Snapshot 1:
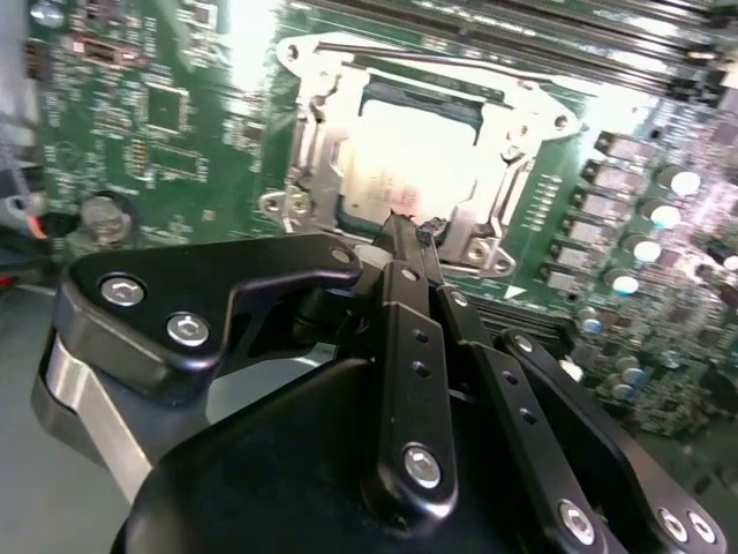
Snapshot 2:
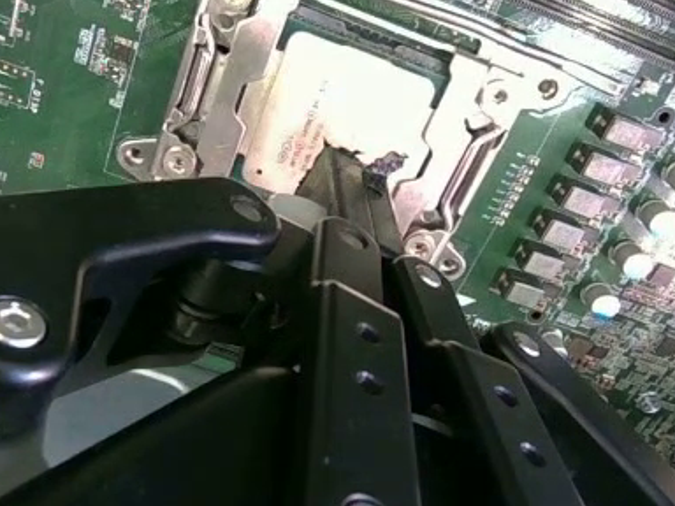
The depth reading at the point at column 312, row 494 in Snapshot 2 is 0.065 metres.
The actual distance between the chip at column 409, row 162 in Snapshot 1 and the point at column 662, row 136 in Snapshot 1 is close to 0.086 metres.
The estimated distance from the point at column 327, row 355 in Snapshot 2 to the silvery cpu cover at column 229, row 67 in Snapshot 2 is 0.104 metres.
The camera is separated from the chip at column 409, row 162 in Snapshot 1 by 0.159 metres.
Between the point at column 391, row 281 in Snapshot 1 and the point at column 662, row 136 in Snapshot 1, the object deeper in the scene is the point at column 662, row 136 in Snapshot 1.
